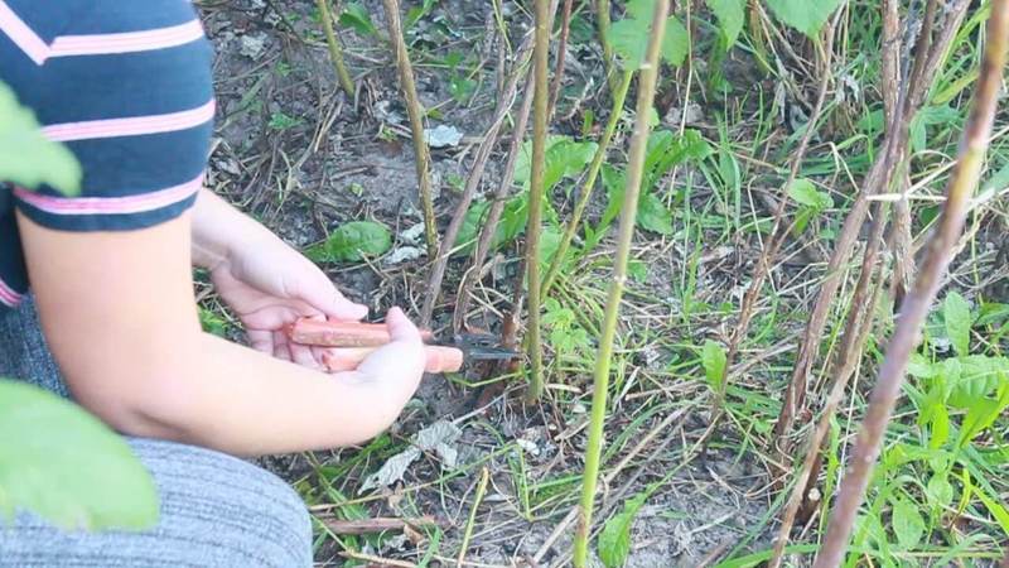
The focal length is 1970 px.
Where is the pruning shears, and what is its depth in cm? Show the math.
Pixel: (377, 336)
Edge pixels: (289, 336), (516, 356)
Apparent size = sqrt((516 - 289)**2 + (356 - 336)**2) = 228 px
Actual size ~ 19.0 cm
Distance from the camera = focal length * actual size / apparent size = 1970 * 19.0 / 228 = 164.2 cm
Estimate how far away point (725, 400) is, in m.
1.895
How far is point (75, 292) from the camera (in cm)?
129.1
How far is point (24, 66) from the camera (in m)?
1.212
